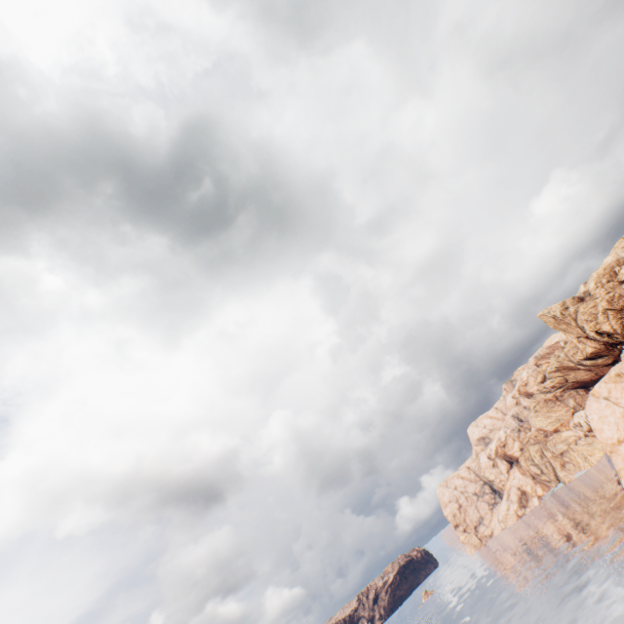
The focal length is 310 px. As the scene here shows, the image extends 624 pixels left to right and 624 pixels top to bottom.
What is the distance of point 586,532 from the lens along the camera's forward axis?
68562 millimetres

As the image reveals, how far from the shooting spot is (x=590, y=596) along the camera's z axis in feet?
158

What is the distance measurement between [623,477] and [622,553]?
27145 millimetres

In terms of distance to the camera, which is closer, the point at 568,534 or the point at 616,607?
the point at 616,607

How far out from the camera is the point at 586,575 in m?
53.9

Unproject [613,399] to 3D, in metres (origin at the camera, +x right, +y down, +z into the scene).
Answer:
(38.45, 11.12, 39.75)

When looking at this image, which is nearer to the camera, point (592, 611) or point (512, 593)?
point (592, 611)

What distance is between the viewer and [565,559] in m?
65.5

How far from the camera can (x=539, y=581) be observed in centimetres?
6544

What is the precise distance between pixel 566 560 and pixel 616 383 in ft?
168

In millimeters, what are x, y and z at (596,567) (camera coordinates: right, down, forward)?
(48963, 44092, 53750)

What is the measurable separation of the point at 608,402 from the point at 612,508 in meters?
51.5

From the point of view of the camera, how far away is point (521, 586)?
70.3 m

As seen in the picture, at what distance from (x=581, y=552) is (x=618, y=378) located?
4893 centimetres

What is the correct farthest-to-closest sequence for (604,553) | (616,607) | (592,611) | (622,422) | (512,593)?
(512,593) → (604,553) → (592,611) → (616,607) → (622,422)

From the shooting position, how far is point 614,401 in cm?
3959

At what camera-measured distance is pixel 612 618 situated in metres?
40.6

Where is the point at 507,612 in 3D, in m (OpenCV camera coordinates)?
(40.22, 61.88, 64.19)

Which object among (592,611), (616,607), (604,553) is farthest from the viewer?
(604,553)

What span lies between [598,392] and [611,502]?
5463 centimetres

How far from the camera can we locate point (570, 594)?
173 feet

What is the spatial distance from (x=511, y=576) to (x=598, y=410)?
67.7 meters

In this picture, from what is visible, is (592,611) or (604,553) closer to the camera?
(592,611)
